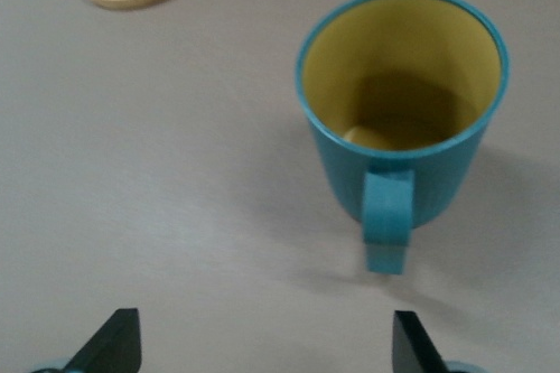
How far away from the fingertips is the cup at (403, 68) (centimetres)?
14.8
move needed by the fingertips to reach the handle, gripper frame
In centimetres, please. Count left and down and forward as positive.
(-4.5, -5.3, 0.1)
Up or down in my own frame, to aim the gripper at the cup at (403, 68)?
up
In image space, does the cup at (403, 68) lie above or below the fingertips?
above
